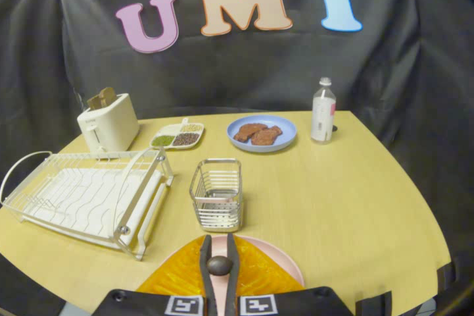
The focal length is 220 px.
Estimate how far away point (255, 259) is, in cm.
10.4
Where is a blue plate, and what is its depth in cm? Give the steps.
Location: (267, 120)
Opposite edges: (227, 133), (296, 133)
Size in the image = 296 - 227 = 69 px
Physical size ≈ 21.5 cm
Distance from the camera = focal length × physical size / size in the image = 220 × 21.5 / 69 = 68.6 cm
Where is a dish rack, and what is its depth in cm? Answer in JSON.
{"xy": [89, 193], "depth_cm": 49.1}
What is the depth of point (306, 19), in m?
0.619
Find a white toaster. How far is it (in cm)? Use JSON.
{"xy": [109, 126], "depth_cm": 59.7}
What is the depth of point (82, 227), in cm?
39.3
